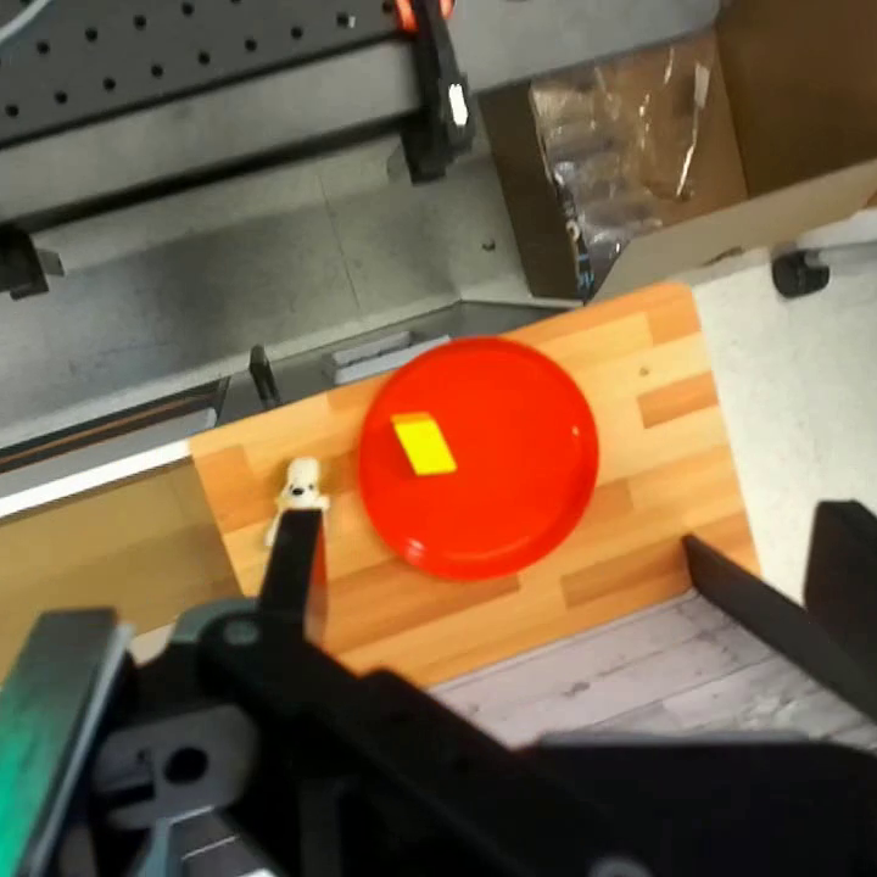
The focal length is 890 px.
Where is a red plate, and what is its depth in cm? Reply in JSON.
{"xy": [492, 525], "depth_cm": 66.5}
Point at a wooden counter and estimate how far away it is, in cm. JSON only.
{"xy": [676, 402], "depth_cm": 68.5}
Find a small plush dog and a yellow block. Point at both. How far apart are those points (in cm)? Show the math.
Small plush dog: pixel (300, 484), depth ≈ 62.9 cm
Yellow block: pixel (423, 446), depth ≈ 63.8 cm
Difference in the image plane ≈ 9.1 cm
Depth difference = 63.8 − 62.9 = 0.9 cm
Total distance = √(difference in the image plane² + depth difference²) = √(9.1² + 0.9²) = 9.1 cm
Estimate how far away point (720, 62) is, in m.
1.231
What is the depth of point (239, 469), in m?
0.642
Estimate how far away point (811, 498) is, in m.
1.379
